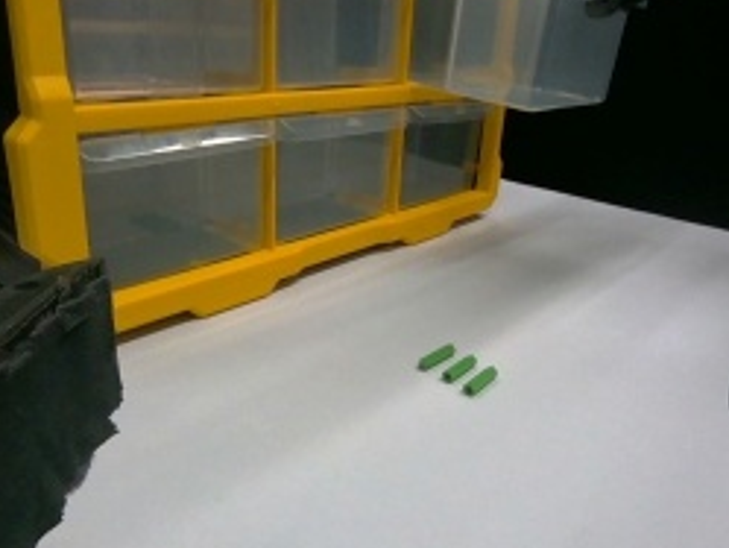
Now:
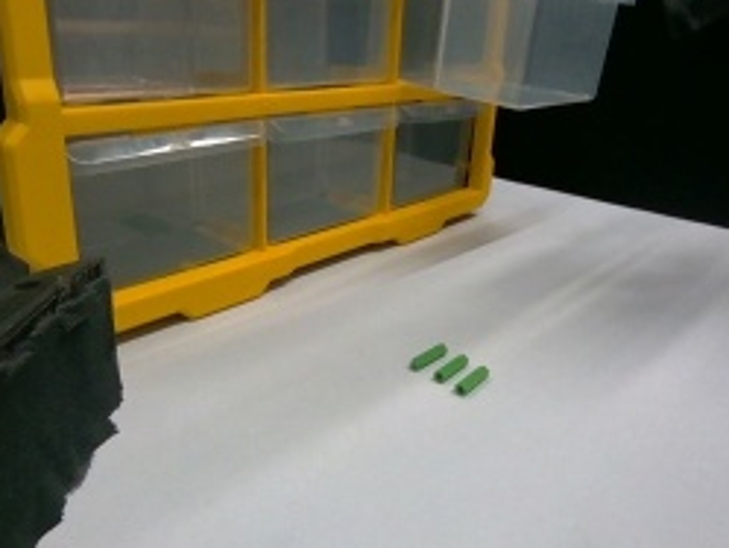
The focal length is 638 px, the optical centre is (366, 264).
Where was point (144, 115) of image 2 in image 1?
[156, 114]
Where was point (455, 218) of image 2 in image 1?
[464, 218]
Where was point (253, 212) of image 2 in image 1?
[262, 211]
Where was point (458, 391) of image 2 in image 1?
[466, 391]
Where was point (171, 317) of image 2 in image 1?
[181, 315]
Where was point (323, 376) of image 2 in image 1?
[331, 375]
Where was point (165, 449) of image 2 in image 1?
[174, 446]
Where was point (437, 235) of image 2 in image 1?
[446, 236]
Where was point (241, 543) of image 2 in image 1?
[250, 540]
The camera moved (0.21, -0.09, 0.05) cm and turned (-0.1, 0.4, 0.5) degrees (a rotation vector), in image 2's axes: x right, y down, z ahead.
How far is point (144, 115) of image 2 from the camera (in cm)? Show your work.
Match in image 1: (156, 114)
Lens distortion: small
Corrected for the turn = (156, 114) rotated by (0.1, -0.4, -0.5) degrees = (150, 114)
Parallax in x = 150 - 144 = 6 px, too small to triangulate
Depth by eye ≈ 30.8 cm
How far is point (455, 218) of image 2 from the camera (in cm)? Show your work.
Match in image 1: (464, 218)
Lens distortion: small
Corrected for the turn = (464, 218) rotated by (0.1, -0.4, -0.5) degrees = (459, 216)
Parallax in x = 459 - 455 = 4 px, too small to triangulate
Depth by eye ≈ 56.5 cm
